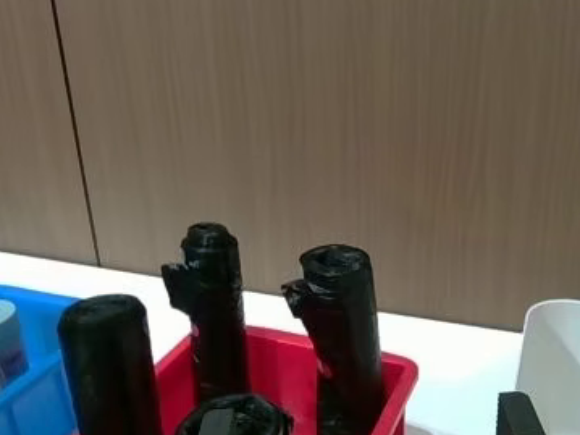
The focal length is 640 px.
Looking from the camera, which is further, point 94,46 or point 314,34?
point 94,46

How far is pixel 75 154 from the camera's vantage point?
737 millimetres

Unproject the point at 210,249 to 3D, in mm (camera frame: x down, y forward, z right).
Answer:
(22, 439, -53)

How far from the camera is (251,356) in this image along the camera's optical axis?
0.497 meters

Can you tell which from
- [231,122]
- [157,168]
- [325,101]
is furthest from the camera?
[157,168]

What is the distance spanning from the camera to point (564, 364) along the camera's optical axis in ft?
1.410

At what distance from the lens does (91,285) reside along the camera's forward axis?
741 mm

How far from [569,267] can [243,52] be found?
1.201 feet

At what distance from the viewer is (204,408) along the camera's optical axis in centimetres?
26.2

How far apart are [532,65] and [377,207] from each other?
0.195 meters

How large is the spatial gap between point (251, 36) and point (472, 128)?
0.735 ft

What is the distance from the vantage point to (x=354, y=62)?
57.4 centimetres

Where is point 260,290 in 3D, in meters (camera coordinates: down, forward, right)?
(0.080, 0.705, -0.030)

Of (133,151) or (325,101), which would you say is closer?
(325,101)

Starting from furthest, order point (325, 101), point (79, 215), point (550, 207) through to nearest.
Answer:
point (79, 215) > point (325, 101) > point (550, 207)

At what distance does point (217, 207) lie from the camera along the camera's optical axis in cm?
69.0

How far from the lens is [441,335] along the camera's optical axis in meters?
0.606

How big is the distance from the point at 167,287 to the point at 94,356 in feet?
0.381

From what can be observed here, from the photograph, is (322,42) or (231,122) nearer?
(322,42)

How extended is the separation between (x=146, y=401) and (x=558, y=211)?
0.385 m

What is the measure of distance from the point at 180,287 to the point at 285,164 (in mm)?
230

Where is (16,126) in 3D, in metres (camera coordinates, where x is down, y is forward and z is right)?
(-0.103, 0.754, -0.308)

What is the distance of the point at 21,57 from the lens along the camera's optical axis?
0.716 meters
